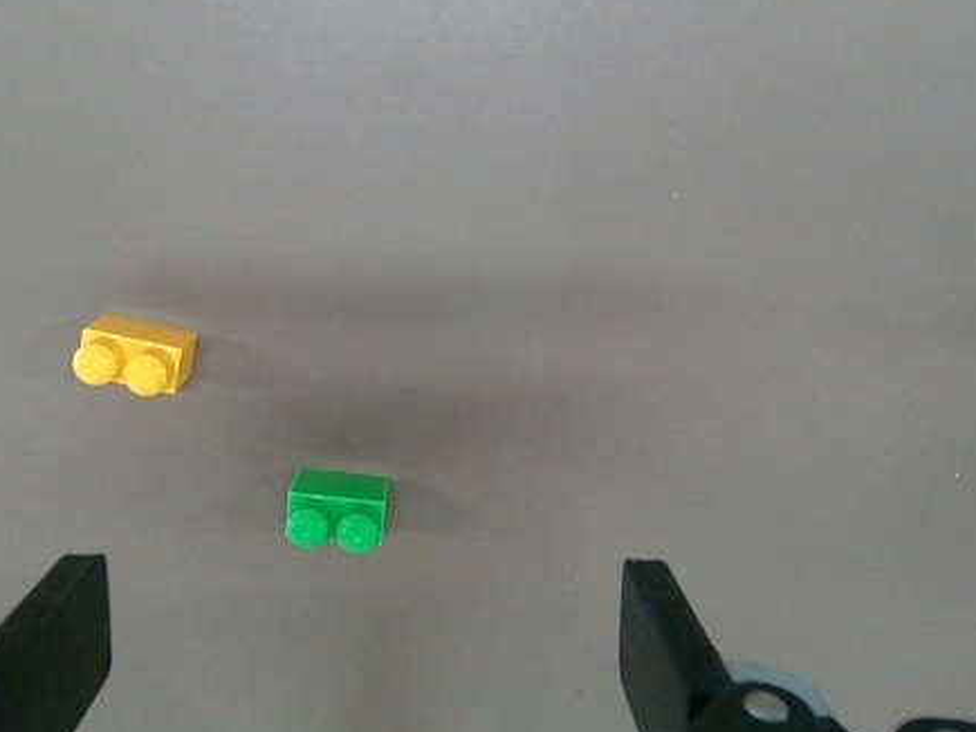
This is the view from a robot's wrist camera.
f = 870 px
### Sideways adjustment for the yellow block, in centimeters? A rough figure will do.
16cm to the left

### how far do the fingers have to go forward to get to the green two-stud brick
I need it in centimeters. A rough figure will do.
37cm

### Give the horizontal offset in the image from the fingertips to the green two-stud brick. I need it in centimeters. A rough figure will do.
4cm to the left

